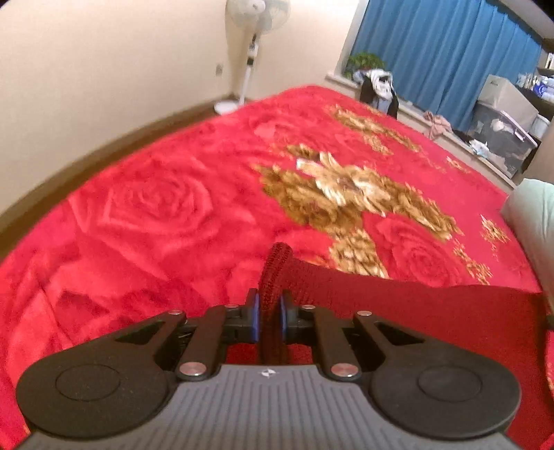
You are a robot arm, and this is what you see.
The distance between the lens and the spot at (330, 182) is 492 millimeters.
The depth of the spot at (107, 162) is 1097 millimeters.
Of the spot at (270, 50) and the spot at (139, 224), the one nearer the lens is the spot at (139, 224).
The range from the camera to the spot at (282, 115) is 703 millimeters.
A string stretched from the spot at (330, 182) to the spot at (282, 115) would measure 333 millimeters.
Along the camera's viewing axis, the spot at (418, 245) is 422 millimeters out.
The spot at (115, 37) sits 757 millimeters from the camera.
